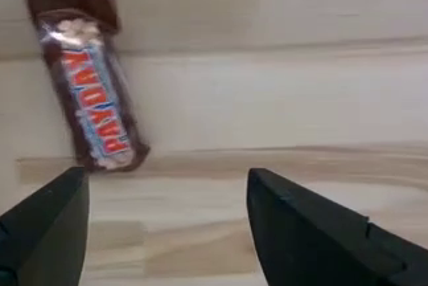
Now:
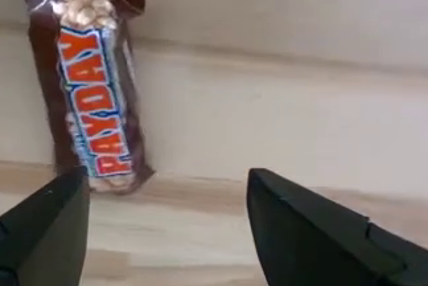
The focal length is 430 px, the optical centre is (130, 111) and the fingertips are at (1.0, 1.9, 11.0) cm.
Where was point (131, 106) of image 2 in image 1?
[123, 99]
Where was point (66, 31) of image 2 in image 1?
[67, 51]
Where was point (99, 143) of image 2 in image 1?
[103, 129]
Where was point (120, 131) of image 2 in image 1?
[117, 118]
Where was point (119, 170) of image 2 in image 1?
[120, 148]
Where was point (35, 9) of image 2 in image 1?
[43, 40]
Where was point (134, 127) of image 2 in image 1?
[127, 115]
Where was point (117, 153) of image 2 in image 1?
[117, 135]
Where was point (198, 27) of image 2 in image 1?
[167, 36]
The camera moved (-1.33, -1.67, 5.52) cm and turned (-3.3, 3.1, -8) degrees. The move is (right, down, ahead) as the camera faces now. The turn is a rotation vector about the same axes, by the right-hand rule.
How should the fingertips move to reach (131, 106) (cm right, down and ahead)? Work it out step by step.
Match in image 1: (123, 99)
Lens distortion: small
Corrected for the turn = (123, 99) rotated by (3.3, -3.1, 8) degrees = (103, 72)
Parallax in y = 72 - 106 = -34 px
Pixels from centre = 72 - 111 = -39 px
Depth = (focal length * move down - pixels from centre * move ahead) / parallax = (430 * (-1.67) - (-39) * 5.52) / (-34) = (-718.1 - (-215.28)) / (-34) = -502.82 / (-34) = 14.8 cm
Right of the camera = (x - centre x) * depth / focal length = (131 - 130) * 14.8 / 430 = 0.0 cm
Down from the camera = (y - centre y) * depth / focal length = (106 - 111) * 14.8 / 430 = -0.2 cm
From the fingertips = (right, down, depth) - fingertips = (0.0, -0.2, 14.8) - (1.0, 1.9, 11.0) = (-1.0, -2.1, 3.8) cm
If I closed now, would that point be between the fingertips? no
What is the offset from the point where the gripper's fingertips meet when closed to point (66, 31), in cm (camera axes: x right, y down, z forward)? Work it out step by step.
Match in image 1: (67, 51)
Lens distortion: small, but the parallax is too slight for a reliable depth
Depth by eye ~ 13.3 cm
Right of the camera = (x - centre x) * depth / focal length = (66 - 130) * 13.3 / 430 = -2.0 cm
Down from the camera = (y - centre y) * depth / focal length = (31 - 111) * 13.3 / 430 = -2.5 cm
From the fingertips = (right, down, depth) - fingertips = (-2.0, -2.5, 13.3) - (1.0, 1.9, 11.0) = (-3.0, -4.4, 2.3) cm
If I closed now, would that point be between the fingertips? no
